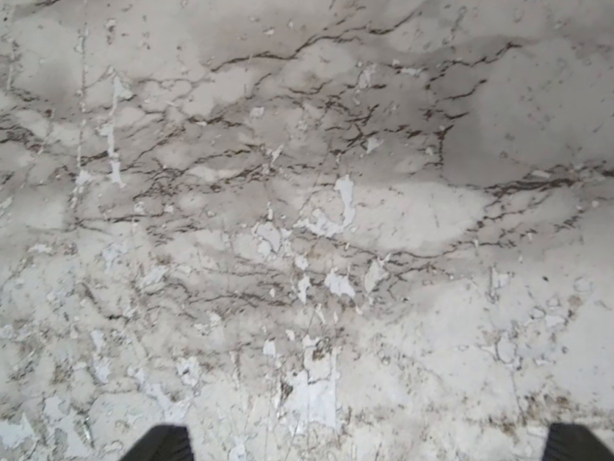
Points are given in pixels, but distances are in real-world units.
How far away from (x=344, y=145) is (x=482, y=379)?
0.327 ft

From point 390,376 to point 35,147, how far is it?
0.184 meters

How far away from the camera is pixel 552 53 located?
0.167 meters

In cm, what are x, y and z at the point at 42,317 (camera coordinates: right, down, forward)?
(-11.9, 3.5, 24.5)

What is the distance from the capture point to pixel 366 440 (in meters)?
0.207

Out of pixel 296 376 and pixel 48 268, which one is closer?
pixel 296 376

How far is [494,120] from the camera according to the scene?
0.578 ft

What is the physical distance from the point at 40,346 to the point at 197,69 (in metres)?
0.141

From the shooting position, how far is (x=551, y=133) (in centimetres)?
17.1

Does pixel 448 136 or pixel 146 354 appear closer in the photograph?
pixel 448 136

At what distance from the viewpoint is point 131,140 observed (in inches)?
8.71

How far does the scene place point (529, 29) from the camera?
6.64 inches

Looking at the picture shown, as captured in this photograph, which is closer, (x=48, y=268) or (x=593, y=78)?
(x=593, y=78)

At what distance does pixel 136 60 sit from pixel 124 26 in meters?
0.015

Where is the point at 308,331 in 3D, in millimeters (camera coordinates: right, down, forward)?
(2, 38, 208)

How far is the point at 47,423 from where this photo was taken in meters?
0.251

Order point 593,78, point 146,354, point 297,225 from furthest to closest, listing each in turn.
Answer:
point 146,354
point 297,225
point 593,78

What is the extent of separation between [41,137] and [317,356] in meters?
0.154

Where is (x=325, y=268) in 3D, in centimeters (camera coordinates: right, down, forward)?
(0.9, 1.3, 20.3)

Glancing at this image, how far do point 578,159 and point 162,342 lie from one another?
0.605ft

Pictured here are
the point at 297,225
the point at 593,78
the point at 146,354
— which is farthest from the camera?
the point at 146,354

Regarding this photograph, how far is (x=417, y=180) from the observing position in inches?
7.38

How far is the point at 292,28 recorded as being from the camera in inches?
7.64
